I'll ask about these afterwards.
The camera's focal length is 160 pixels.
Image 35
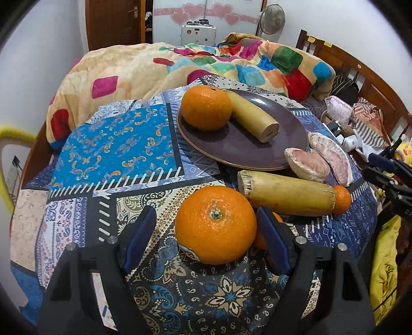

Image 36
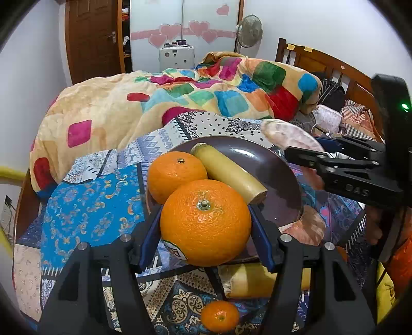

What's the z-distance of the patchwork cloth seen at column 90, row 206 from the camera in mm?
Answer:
174 millimetres.
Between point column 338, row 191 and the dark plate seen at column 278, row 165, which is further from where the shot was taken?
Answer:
The dark plate seen at column 278, row 165.
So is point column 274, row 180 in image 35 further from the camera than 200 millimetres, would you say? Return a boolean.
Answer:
False
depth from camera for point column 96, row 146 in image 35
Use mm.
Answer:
189 millimetres.
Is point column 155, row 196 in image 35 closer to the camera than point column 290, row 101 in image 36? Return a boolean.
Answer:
True
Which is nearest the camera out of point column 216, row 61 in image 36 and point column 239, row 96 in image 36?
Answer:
Point column 239, row 96 in image 36.
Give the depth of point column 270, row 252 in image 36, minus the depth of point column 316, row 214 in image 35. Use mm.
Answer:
-65 millimetres.
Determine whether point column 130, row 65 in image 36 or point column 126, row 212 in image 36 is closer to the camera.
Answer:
Point column 126, row 212 in image 36.
